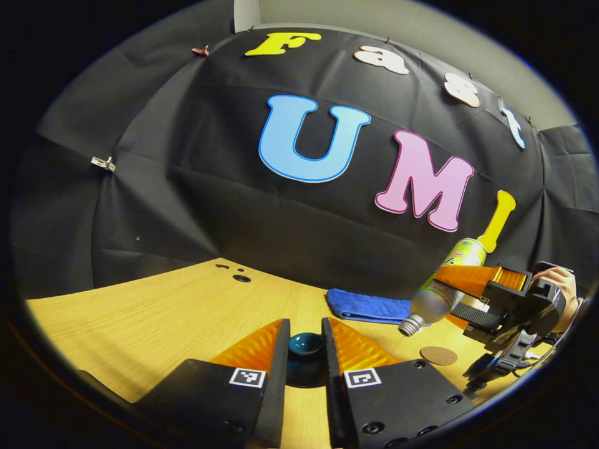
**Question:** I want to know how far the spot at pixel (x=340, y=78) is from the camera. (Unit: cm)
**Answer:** 55.2 centimeters.

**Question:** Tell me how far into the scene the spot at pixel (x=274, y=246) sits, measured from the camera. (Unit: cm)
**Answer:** 63.6 centimeters.

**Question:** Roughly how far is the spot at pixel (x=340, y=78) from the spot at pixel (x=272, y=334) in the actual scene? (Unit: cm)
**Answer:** 86.1 centimeters.

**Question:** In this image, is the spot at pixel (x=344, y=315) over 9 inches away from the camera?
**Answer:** Yes.

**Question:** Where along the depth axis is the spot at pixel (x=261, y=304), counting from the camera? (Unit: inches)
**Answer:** 15.9 inches.

